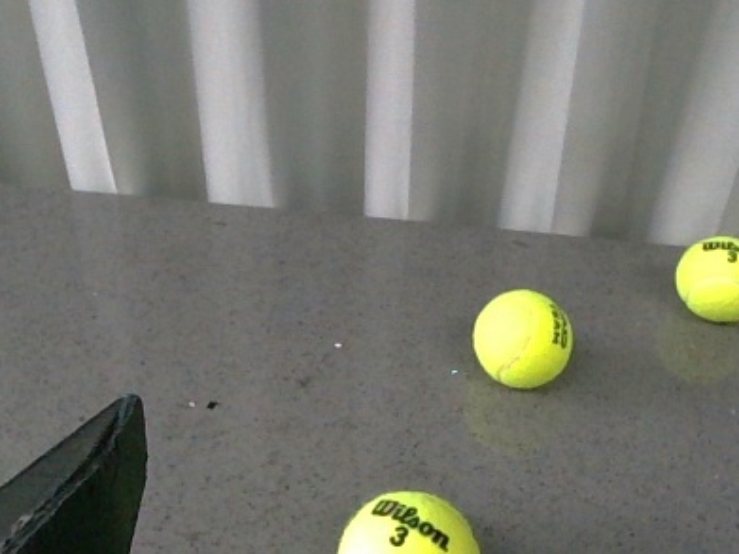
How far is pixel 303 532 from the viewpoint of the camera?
406 mm

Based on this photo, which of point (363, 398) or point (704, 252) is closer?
point (363, 398)

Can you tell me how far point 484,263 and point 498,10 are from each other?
0.214 m

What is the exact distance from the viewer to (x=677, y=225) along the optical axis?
69.3 cm

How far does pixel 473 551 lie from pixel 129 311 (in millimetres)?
342

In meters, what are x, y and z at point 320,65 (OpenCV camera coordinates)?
(-0.043, -0.186, 0.661)

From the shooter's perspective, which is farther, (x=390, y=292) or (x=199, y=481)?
(x=390, y=292)

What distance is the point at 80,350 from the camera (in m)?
0.532

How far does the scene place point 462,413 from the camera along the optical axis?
1.616 ft

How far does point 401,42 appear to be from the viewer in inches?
25.01

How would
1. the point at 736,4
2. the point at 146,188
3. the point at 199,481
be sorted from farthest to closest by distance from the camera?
the point at 146,188 > the point at 736,4 > the point at 199,481

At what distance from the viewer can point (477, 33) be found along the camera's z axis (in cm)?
63.2

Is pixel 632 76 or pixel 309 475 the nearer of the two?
pixel 309 475

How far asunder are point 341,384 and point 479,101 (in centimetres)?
29.7

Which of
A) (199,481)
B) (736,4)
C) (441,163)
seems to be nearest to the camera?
(199,481)

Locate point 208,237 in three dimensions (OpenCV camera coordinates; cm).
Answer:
(-14.5, -3.6, 68.5)

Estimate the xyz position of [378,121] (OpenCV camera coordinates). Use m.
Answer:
(0.009, -0.139, 0.677)

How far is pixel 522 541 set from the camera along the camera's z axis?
1.333ft

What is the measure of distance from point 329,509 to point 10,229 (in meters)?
0.433

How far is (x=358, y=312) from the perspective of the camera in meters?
0.588

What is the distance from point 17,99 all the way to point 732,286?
66.2 cm

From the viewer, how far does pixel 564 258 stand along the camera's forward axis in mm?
681

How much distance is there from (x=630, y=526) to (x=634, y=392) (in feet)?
0.404
